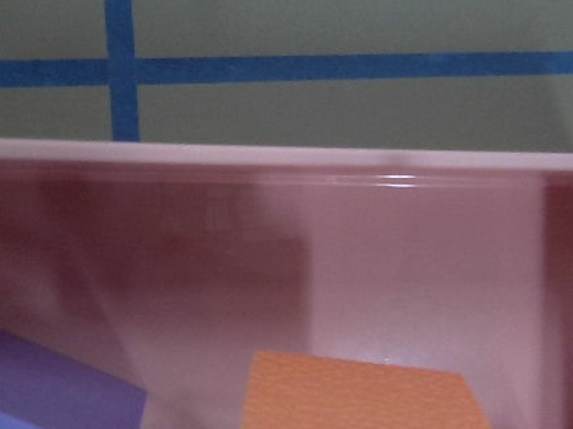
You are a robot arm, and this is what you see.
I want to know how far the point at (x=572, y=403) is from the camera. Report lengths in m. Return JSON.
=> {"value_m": 0.272}
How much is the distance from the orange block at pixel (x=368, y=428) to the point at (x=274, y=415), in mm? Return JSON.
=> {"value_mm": 20}
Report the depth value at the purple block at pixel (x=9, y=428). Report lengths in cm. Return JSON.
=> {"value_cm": 17.9}
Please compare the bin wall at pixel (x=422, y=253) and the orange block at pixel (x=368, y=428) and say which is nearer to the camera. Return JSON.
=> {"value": "orange block"}
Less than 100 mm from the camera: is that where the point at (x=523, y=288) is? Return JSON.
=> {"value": false}
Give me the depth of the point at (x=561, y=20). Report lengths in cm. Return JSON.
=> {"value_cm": 25.9}
